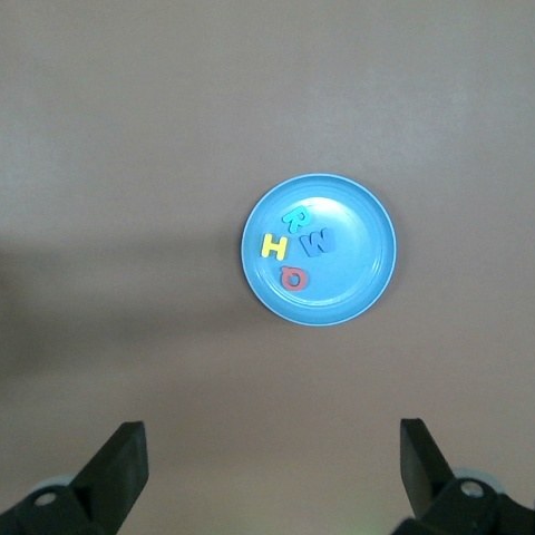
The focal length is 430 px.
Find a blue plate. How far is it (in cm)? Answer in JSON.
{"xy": [319, 234], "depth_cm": 56.0}
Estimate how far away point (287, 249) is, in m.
0.57
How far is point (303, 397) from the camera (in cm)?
61.5
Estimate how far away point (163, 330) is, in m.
0.59
